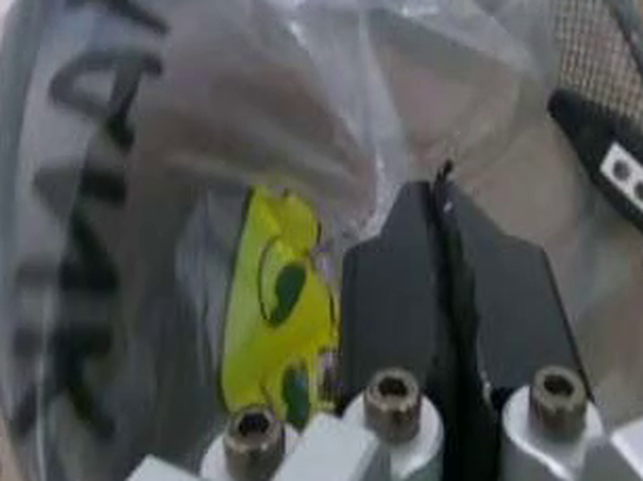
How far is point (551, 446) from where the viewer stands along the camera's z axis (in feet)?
0.274

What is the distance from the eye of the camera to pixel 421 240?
0.399 feet

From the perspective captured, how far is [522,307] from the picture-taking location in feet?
0.345

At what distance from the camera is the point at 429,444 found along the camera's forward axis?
8.6 cm

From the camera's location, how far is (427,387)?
0.095 meters

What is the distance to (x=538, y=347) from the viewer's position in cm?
9.8
